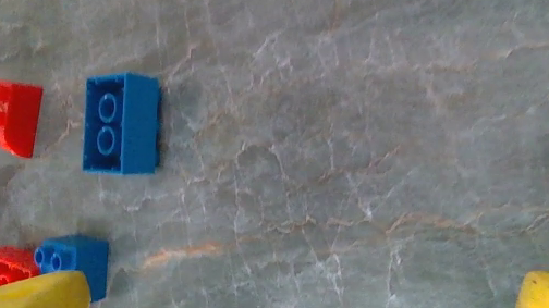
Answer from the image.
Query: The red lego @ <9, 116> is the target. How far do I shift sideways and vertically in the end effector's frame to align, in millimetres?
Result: Go 182 millimetres left and 33 millimetres down.
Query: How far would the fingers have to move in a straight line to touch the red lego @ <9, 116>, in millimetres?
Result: 252 millimetres, roughly.
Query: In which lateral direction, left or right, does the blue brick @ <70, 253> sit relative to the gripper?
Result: I'm going with left.
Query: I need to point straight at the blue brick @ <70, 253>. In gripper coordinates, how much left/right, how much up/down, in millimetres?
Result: Shift 121 millimetres left and 80 millimetres down.
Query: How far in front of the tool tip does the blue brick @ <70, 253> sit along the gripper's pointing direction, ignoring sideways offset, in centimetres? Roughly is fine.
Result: 10 centimetres more.
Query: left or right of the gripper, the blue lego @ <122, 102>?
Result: Left, I think.
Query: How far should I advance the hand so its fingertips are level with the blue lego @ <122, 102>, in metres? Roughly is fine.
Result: Looks like 0.12 metres.
